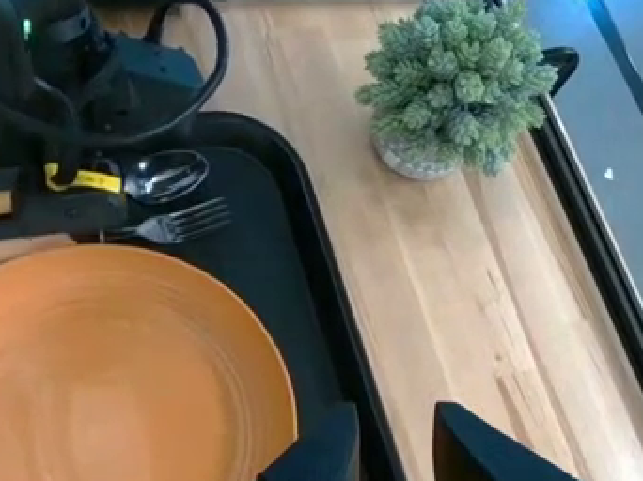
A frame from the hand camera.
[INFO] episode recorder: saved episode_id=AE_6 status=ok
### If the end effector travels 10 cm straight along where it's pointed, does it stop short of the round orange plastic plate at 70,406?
yes

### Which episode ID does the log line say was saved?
AE_6

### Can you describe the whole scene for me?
A light wooden surface holds a black tray with a round orange plate, a fork and a spoon on it. A small green plant in a pale pot stands on the wood to the right of the tray. Dark equipment with a cable is at the upper left, and two dark gripper fingers reach in from the bottom edge.

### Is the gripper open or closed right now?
The gripper is open, with a gap between its two dark fingers.

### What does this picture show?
It shows a robot gripper's view of a wooden surface with a small potted plant and a black tray holding an orange plate and cutlery.

